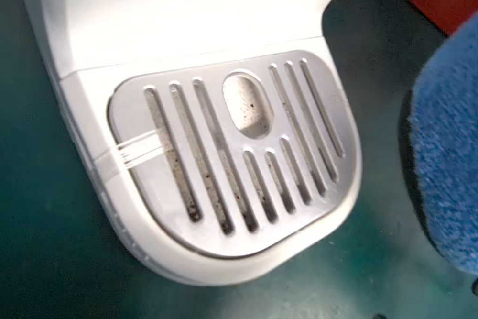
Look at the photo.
Relative to my fingers, the drip tray located at (236, 139) is on my left.
The forward offset of the drip tray located at (236, 139) from the gripper's fingertips along the gripper's axis is 0.042 metres.
In the end effector frame, the vertical misalignment between the approach axis and the drip tray located at (236, 139) is 0.029 metres up.
